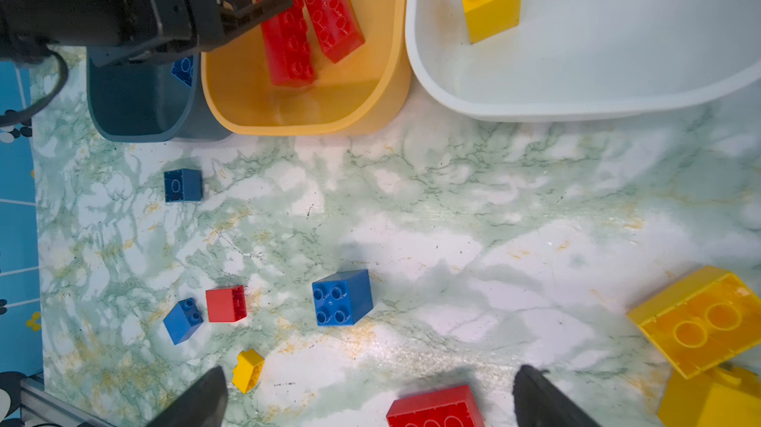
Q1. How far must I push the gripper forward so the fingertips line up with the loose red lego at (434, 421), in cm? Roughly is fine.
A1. 6 cm

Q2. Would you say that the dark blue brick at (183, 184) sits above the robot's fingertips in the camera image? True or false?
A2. True

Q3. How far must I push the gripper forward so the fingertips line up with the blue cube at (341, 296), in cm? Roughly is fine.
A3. 11 cm

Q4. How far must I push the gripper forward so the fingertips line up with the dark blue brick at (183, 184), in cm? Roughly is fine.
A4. 23 cm

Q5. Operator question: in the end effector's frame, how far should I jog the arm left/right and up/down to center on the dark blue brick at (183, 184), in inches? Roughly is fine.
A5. Left by 8 in, then down by 1 in

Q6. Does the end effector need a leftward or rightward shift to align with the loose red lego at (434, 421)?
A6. Right

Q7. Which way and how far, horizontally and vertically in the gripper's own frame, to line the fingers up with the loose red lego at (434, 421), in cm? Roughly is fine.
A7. Right by 5 cm, then down by 13 cm

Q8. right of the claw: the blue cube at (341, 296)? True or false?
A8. False

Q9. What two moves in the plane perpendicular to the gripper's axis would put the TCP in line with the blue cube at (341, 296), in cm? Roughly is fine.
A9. Left by 2 cm, then down by 6 cm

